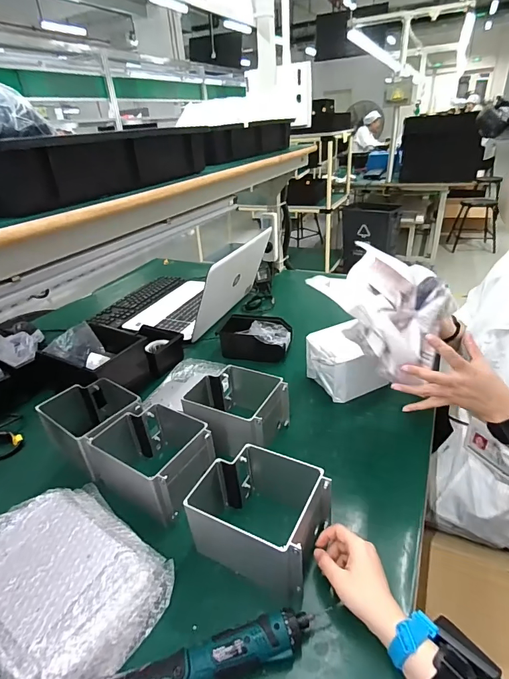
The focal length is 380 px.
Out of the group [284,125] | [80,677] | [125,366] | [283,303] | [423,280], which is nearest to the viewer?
[80,677]

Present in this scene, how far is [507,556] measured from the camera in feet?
2.119

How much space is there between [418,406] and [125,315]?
0.884 metres

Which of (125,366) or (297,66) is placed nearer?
(125,366)

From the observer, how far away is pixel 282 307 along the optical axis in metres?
1.181

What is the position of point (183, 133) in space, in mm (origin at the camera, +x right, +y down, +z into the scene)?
(-118, -345, 635)

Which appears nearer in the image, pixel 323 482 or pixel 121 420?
pixel 323 482

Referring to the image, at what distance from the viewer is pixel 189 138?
25.51 inches

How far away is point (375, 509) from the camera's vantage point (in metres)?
0.570

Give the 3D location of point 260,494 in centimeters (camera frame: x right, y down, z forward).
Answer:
(0.9, 24.5, 60.0)

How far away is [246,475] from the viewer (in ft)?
1.914

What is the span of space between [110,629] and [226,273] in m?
0.749

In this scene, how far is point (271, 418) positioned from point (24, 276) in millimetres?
465

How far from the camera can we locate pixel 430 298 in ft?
2.055

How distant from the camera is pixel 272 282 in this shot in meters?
1.352

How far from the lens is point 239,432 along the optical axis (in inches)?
25.54

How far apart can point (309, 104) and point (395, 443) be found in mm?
1062

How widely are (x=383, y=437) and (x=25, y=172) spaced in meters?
0.672

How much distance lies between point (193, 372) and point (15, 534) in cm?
47.2

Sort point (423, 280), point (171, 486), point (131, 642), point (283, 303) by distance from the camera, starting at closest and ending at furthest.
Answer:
1. point (131, 642)
2. point (171, 486)
3. point (423, 280)
4. point (283, 303)

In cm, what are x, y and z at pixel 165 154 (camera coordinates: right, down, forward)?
(-14.4, -29.8, 61.0)

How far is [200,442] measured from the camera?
1.943ft

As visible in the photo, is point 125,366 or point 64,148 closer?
point 64,148
